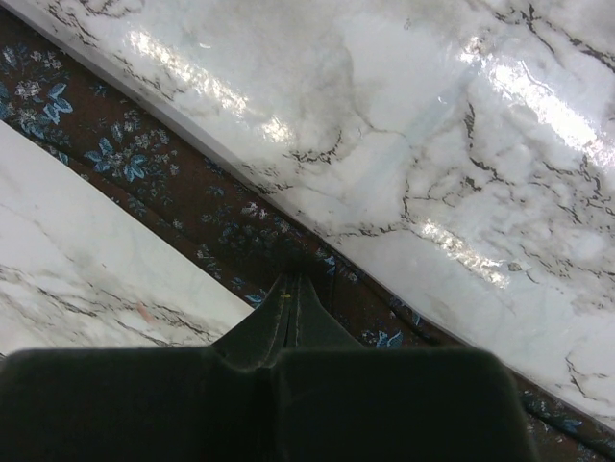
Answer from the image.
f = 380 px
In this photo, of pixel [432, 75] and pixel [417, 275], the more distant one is pixel [417, 275].
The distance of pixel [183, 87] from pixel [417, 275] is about 4.3 inches.
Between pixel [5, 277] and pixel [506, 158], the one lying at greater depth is pixel [5, 277].
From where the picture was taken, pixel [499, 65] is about 4.3 inches away.
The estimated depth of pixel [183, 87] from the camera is 5.0 inches.
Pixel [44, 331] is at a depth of 7.8 inches.
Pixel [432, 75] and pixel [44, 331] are 8.7 inches apart.
